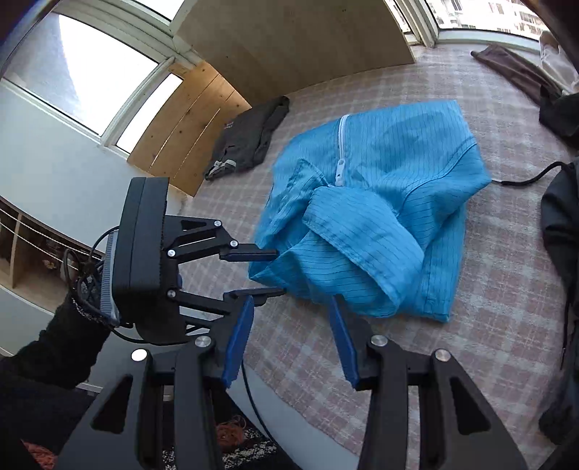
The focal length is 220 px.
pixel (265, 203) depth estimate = 39.9 centimetres
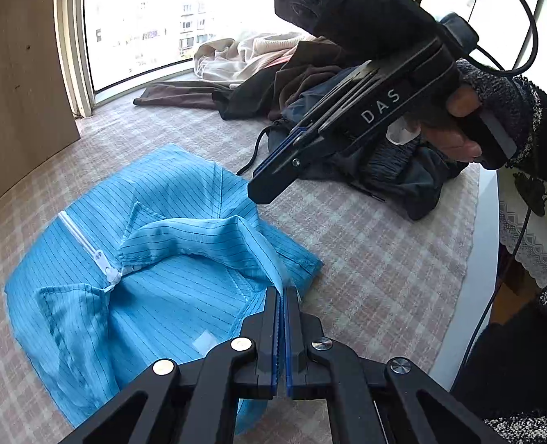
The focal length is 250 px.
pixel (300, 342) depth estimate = 8.1 centimetres
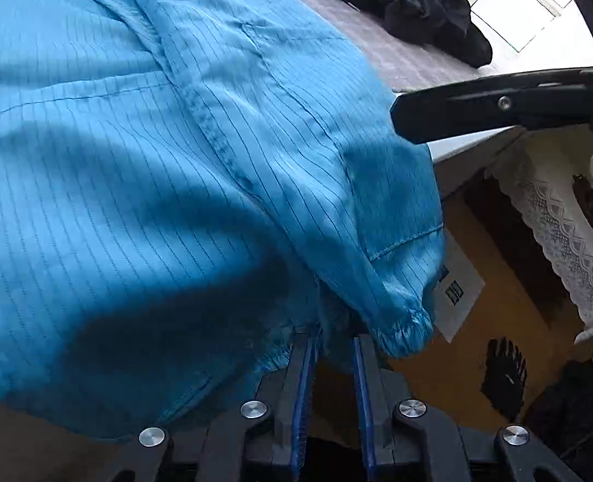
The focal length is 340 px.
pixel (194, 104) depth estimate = 14.3 centimetres
